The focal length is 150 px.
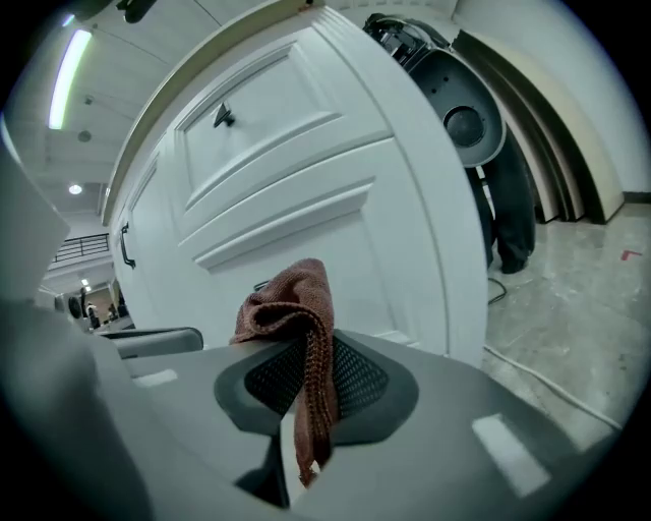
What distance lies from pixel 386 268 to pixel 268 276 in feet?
0.38

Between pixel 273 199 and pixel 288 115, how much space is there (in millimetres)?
94

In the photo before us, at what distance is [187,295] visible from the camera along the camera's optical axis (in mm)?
188

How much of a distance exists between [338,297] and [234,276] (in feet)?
0.40

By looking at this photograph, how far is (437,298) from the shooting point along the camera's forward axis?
121 mm

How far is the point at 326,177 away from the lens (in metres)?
0.12

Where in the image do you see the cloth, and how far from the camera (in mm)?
(296, 306), 93 mm

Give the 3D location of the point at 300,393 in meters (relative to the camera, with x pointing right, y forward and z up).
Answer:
(-0.017, 0.083, -0.093)

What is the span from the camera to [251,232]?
0.473ft

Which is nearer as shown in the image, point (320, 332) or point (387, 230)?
point (320, 332)

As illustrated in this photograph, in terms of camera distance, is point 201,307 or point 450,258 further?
point 201,307

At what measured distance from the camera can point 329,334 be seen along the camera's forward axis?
96mm

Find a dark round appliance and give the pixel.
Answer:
[468,123]

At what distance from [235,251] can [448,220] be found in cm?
21.0

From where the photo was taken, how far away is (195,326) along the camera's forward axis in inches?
7.89

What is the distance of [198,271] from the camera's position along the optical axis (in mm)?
171

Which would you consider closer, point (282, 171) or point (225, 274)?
point (282, 171)

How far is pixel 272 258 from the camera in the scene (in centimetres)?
15.0

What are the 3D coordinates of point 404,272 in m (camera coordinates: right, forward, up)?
(0.069, 0.125, -0.014)
